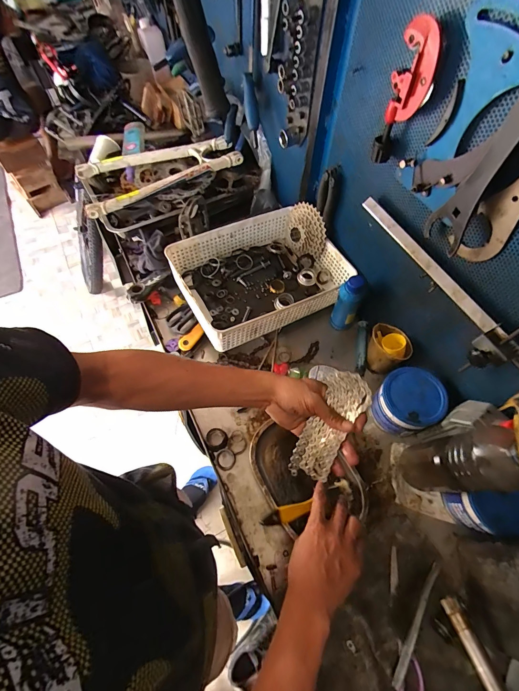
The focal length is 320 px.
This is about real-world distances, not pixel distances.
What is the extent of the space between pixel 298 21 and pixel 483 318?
0.52m

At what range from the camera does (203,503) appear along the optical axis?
50.24 inches

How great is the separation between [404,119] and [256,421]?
0.52 m

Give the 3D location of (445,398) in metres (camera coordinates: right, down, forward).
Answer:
(0.308, 0.087, 0.523)

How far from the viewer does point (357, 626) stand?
45.9 cm

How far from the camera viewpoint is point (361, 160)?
1.770ft

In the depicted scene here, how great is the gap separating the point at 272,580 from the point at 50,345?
46.1cm

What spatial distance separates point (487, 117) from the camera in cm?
34.0

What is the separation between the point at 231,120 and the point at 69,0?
152.2 cm

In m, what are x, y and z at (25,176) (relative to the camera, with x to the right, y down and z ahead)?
(-1.371, -0.989, 1.848)

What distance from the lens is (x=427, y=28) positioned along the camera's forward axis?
0.33 metres

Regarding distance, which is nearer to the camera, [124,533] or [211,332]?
[124,533]

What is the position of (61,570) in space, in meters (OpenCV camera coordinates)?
(-0.150, 0.170, 0.239)

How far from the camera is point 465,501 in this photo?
0.49m

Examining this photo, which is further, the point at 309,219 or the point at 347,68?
the point at 309,219

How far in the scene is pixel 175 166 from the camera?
788 millimetres

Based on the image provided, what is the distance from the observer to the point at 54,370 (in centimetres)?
33.4

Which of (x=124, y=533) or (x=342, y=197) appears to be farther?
(x=342, y=197)

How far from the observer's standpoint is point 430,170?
408 millimetres

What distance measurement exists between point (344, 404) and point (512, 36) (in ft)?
1.37

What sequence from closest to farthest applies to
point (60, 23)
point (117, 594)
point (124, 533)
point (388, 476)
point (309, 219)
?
1. point (117, 594)
2. point (124, 533)
3. point (388, 476)
4. point (309, 219)
5. point (60, 23)

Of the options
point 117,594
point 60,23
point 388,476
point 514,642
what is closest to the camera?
point 117,594

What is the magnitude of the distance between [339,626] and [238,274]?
64.3 centimetres
